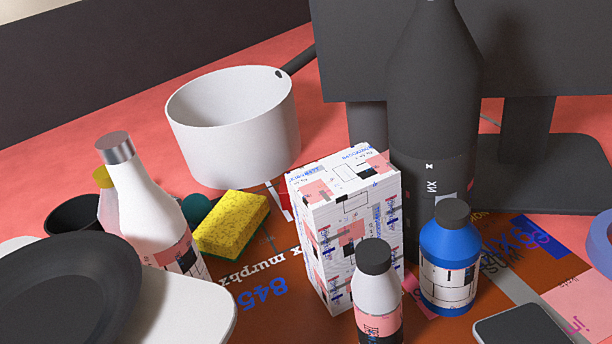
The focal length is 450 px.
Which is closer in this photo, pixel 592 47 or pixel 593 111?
pixel 592 47

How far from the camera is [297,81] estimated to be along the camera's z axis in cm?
95.4

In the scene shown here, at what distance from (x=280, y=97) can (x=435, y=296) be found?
0.446 meters

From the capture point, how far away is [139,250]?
17.22 inches

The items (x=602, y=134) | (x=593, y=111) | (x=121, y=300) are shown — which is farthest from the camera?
(x=593, y=111)

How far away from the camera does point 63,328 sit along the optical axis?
1.108ft

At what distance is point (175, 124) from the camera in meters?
0.646

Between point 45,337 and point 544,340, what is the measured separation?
1.407 feet

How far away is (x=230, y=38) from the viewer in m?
1.113

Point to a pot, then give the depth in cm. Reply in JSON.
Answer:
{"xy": [244, 141], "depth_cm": 63.6}

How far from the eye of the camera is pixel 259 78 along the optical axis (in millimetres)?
775

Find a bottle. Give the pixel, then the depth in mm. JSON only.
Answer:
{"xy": [149, 211], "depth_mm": 419}

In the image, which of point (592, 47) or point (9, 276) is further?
point (592, 47)

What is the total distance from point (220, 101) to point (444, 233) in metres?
0.513

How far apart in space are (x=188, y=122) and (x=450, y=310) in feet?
1.694

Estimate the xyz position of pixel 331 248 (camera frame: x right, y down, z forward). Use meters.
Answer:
(0.024, 0.073, 0.424)

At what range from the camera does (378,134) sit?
68.3cm

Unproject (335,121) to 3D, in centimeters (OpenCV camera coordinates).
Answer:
(5.4, -9.2, 80.3)

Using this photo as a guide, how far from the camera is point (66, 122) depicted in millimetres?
965

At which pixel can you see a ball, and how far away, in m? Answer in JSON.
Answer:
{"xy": [196, 207], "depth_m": 0.612}
